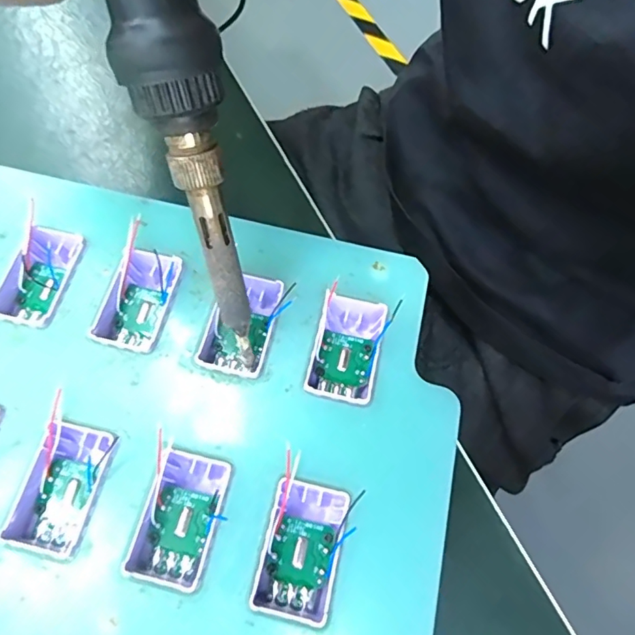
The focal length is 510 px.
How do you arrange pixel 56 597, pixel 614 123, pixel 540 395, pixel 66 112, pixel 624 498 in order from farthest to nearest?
pixel 624 498
pixel 540 395
pixel 66 112
pixel 614 123
pixel 56 597

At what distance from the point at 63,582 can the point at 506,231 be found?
1.015ft

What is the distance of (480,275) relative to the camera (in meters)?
0.347

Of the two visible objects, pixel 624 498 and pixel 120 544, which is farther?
pixel 624 498

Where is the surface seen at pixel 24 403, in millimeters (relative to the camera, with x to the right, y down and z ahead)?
(-81, 24, 140)

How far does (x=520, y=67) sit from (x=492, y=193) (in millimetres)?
100

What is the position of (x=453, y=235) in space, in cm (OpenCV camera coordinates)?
(9.5, -5.7, 35.3)

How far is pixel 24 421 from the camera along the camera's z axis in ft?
0.453

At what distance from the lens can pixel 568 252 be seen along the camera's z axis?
0.318 metres

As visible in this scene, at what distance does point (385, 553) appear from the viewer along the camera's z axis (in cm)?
12.9

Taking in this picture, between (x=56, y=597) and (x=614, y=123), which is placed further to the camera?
(x=614, y=123)

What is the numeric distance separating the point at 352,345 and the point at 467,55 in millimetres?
199

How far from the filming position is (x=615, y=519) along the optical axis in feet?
3.916

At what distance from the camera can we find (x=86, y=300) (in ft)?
0.500

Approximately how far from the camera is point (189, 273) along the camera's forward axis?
0.157 meters

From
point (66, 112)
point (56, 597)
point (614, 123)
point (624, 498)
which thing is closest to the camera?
point (56, 597)

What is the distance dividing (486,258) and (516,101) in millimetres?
114

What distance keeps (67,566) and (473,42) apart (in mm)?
286

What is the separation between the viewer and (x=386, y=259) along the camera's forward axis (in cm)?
16.1

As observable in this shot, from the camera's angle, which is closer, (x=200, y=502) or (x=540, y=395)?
(x=200, y=502)

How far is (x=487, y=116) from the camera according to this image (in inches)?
10.73

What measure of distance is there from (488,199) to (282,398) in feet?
0.837

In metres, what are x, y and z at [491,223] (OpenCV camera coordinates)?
(0.117, -0.064, 0.342)
